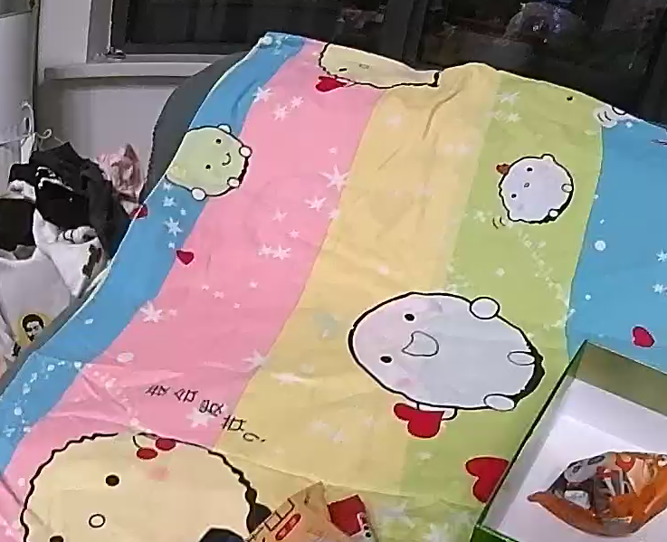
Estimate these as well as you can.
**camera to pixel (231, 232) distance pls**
About 52.8 cm from the camera.

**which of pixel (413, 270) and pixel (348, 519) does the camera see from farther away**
Pixel (413, 270) is farther.

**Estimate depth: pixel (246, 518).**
It's 29.1 cm away.

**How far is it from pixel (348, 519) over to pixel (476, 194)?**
Roughly 35.1 cm in a straight line.

